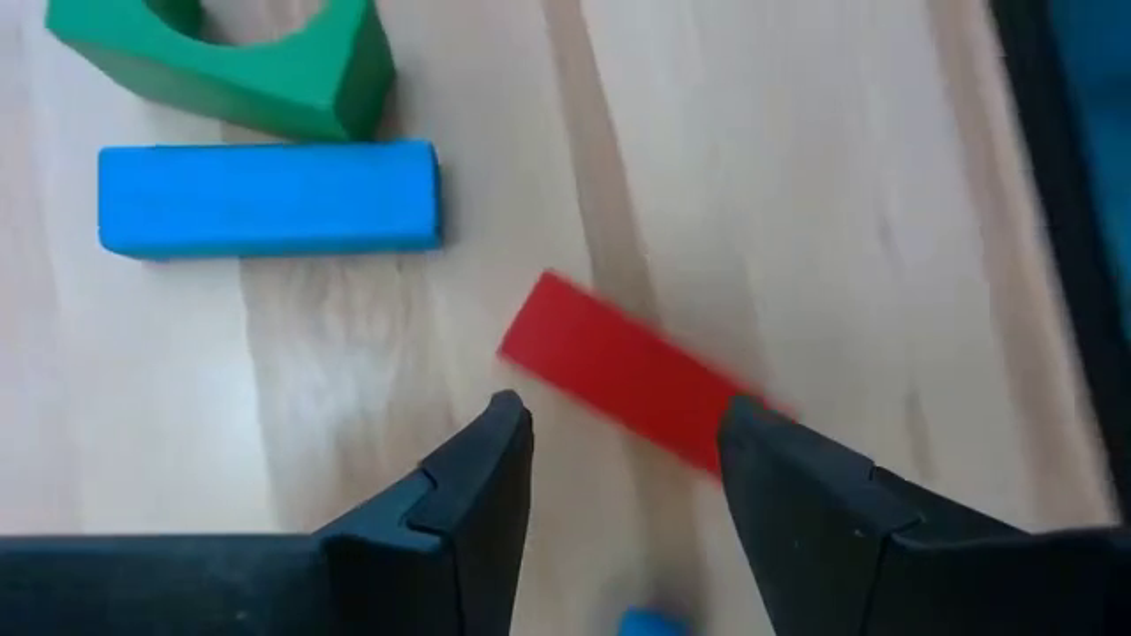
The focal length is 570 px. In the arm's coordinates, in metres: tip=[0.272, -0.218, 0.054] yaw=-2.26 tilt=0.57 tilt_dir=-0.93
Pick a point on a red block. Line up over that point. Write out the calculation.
Red block: pixel (622, 373)
Going straight down, the gripper lands at: (586, 428)
Offset right in the image ≈ 0.009 m
Offset up in the image ≈ 0.015 m
Image right, in the arm's axes = (cos(yaw), sin(yaw)) = (cos(-2.26), sin(-2.26)) = (-0.636, -0.772)
Image up, in the arm's axes = (-sin(yaw), cos(yaw)) = (0.772, -0.636)
Move = offset right * image right + offset up * image up = 0.009 * (-0.636, -0.772) + 0.015 * (0.772, -0.636) = (0.006, -0.016) m
New position = tip + move = (0.272, -0.218) + (0.006, -0.016) = (0.278, -0.234) m
Distance to move = sqrt(0.006^2 + (-0.016)^2) = 0.017 m
Lined up to begin with (within 0.02 m)? 0.017 < 0.02, so yes
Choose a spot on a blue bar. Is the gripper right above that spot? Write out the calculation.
Blue bar: pixel (271, 196)
Going straight down, the gripper lands at: (586, 428)
Offset right in the image ≈ -0.077 m
Offset up in the image ≈ 0.053 m
Image right, in the arm's axes = (cos(yaw), sin(yaw)) = (cos(-2.26), sin(-2.26)) = (-0.636, -0.772)
Image up, in the arm's axes = (-sin(yaw), cos(yaw)) = (0.772, -0.636)
Move = offset right * image right + offset up * image up = -0.077 * (-0.636, -0.772) + 0.053 * (0.772, -0.636) = (0.090, 0.026) m
New position = tip + move = (0.272, -0.218) + (0.090, 0.026) = (0.362, -0.192) m
Distance to move = sqrt(0.090^2 + 0.026^2) = 0.094 m
Lined up (within 0.02 m)? 0.094 >= 0.02, so no
